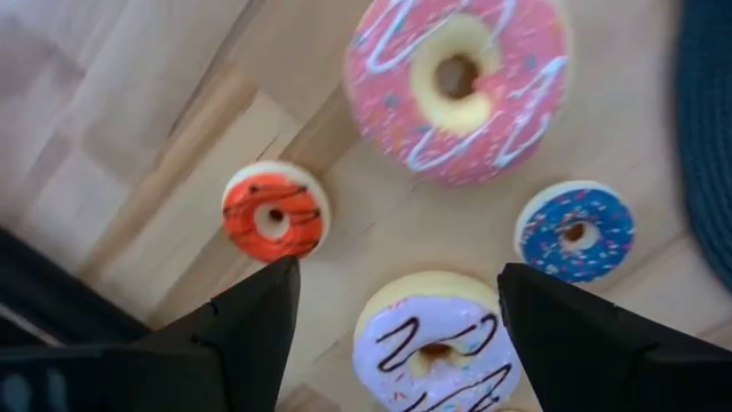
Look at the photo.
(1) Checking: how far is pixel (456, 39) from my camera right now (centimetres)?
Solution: roughly 12.9 centimetres
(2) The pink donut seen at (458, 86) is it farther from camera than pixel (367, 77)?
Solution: yes
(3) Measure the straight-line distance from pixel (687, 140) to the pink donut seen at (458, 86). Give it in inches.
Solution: roughly 4.0 inches
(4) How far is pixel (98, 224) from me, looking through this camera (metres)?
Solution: roughly 0.191 metres
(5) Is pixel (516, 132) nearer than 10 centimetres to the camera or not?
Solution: no
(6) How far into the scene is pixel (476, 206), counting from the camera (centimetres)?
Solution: roughly 17.5 centimetres
